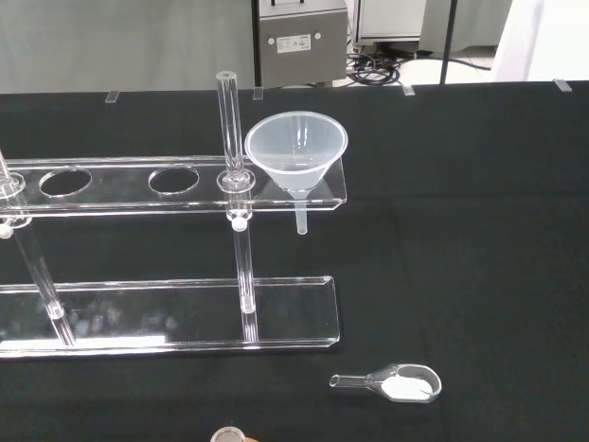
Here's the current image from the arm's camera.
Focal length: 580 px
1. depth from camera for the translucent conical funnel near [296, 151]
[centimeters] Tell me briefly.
About 53.4 centimetres.
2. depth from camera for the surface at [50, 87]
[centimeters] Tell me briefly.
About 174.0 centimetres.
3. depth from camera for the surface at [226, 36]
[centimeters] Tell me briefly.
About 172.8 centimetres.
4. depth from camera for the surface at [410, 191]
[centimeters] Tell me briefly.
About 81.6 centimetres.
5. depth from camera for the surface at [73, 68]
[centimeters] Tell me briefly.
About 171.9 centimetres.
